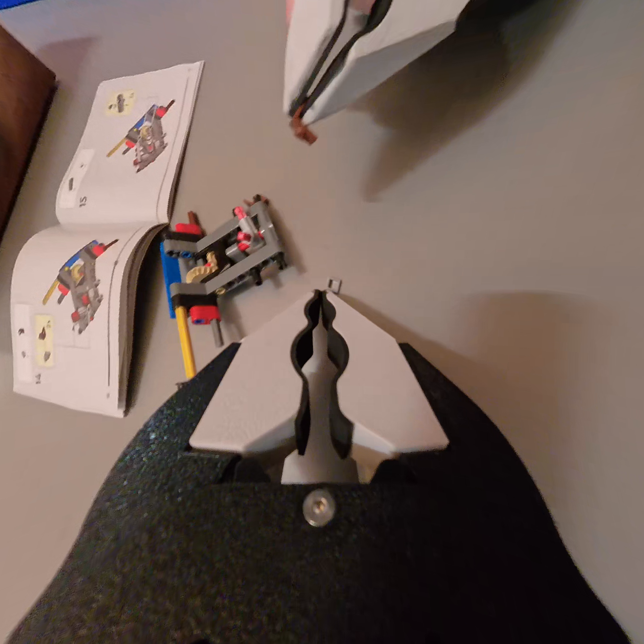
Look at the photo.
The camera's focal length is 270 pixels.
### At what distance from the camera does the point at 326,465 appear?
about 137 millimetres

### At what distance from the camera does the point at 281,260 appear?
about 144 millimetres

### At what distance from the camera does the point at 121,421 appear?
about 170 millimetres

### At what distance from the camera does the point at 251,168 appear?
about 183 millimetres

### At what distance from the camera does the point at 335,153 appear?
about 169 millimetres

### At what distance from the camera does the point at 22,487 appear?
about 178 millimetres

